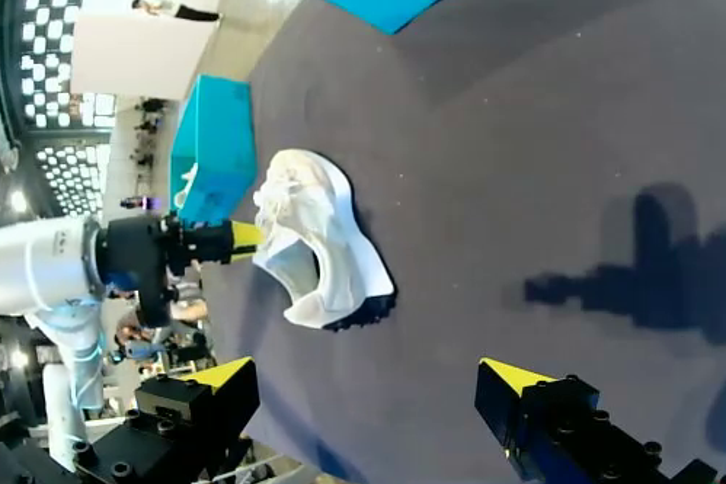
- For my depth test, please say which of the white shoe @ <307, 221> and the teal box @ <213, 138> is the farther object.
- The teal box.
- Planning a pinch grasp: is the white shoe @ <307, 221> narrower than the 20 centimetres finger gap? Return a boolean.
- True
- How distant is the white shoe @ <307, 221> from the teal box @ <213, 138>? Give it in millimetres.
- 388 millimetres.
